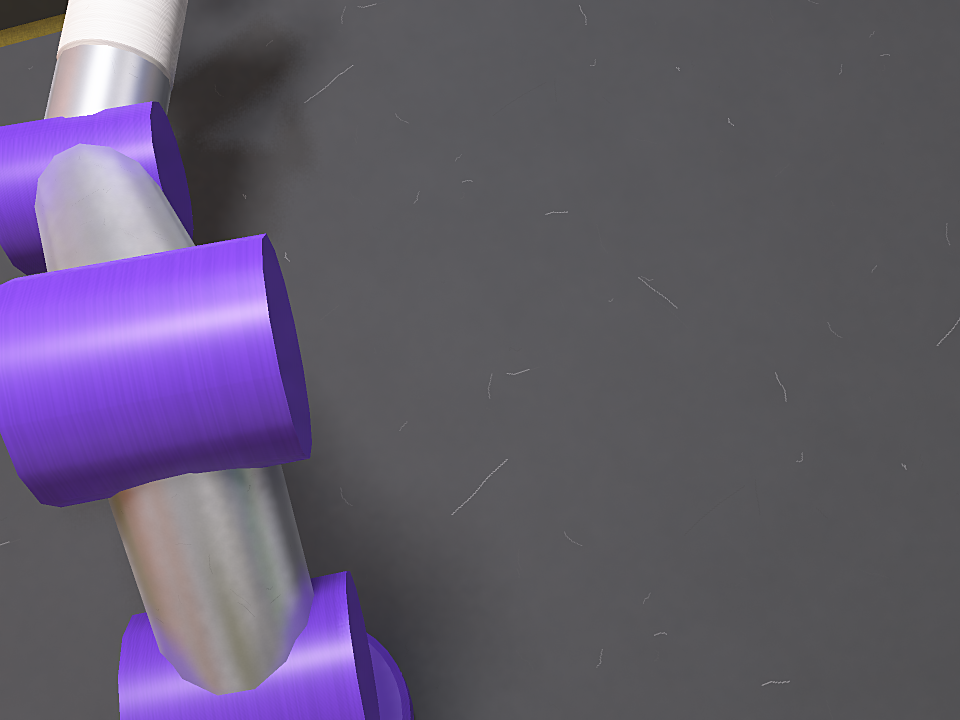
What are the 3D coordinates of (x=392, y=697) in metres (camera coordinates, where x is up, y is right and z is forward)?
(-0.174, -0.045, 0.518)

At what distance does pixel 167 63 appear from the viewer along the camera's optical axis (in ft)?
1.847

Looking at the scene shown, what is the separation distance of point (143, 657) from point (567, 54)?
0.536 metres

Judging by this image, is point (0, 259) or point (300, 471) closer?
point (300, 471)

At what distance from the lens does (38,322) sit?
0.313m

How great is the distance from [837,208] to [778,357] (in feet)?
0.410

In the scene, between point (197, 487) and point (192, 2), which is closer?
point (197, 487)

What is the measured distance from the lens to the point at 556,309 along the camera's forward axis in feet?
2.145

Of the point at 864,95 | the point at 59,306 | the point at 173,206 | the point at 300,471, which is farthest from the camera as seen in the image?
the point at 864,95

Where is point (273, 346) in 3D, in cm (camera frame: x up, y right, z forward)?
(0.4, -6.4, 31.3)

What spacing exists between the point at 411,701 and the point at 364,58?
0.459 m

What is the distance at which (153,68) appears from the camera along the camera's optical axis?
1.811 feet

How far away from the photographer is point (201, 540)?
34.2 cm

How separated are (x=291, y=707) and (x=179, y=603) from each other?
5.8 centimetres

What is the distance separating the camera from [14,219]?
20.00 inches

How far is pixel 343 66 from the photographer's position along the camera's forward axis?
29.22 inches

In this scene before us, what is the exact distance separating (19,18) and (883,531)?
1.495 m

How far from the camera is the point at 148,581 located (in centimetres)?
35.4

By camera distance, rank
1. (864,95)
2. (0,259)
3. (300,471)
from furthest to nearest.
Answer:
(864,95)
(0,259)
(300,471)

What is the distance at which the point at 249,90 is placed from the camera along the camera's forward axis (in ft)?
2.406

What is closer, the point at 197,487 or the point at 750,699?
the point at 197,487

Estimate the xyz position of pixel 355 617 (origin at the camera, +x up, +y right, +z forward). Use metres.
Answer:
(-0.105, -0.051, 0.410)

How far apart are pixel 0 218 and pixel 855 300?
0.510m
